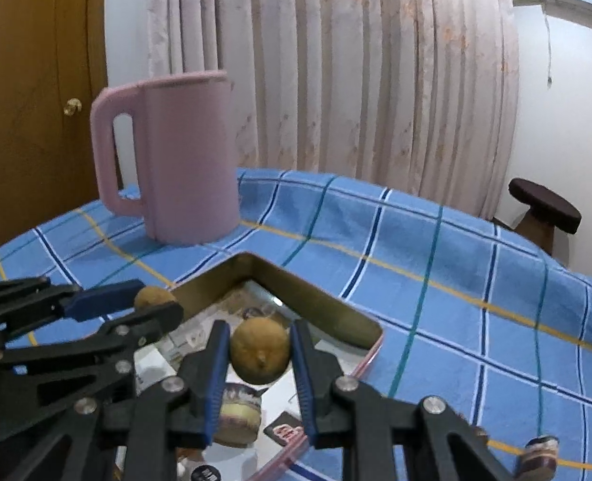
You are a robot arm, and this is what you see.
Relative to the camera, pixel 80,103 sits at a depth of 0.698 m.
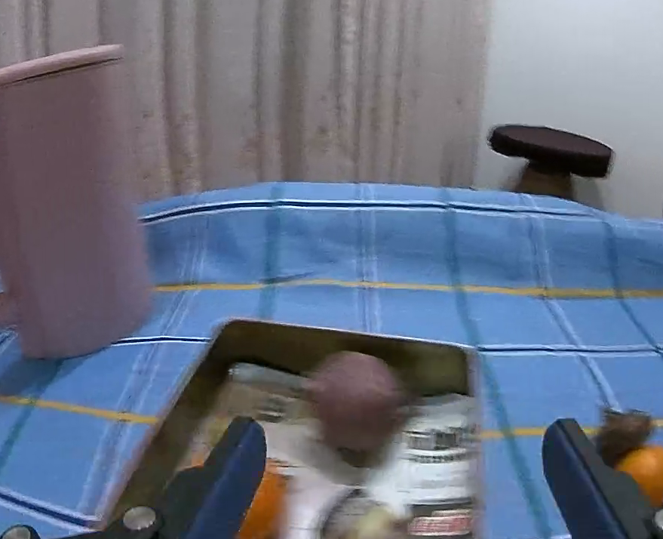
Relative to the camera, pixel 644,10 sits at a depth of 1.790 m.
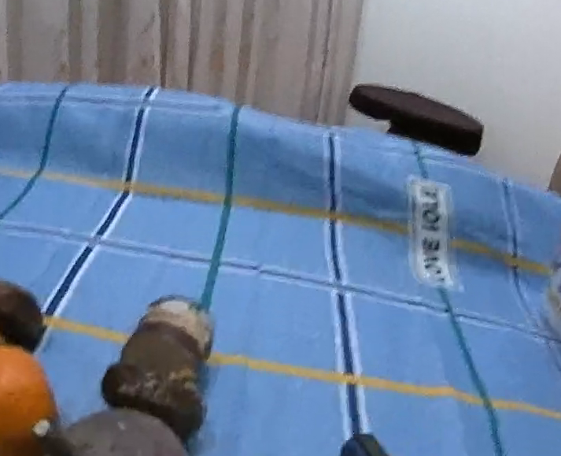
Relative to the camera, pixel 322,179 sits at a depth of 0.364 m.
